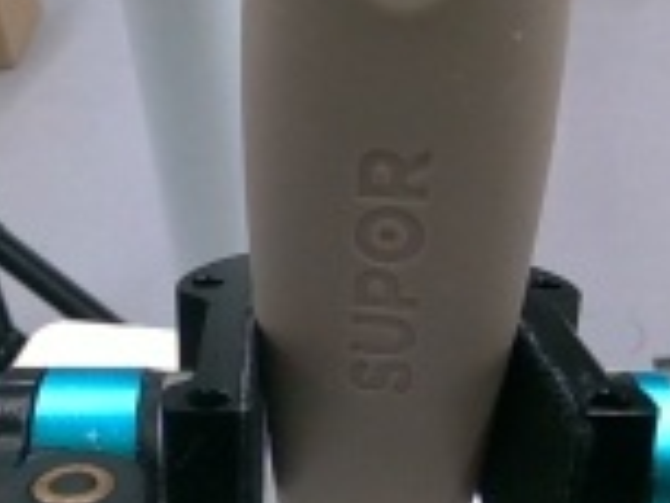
Input: What's the depth to the handle located at (x=400, y=203)? Round it. Spell it out. Answer "n/a" if you can't see it.
Output: Three inches.
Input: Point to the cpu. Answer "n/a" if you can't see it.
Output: n/a
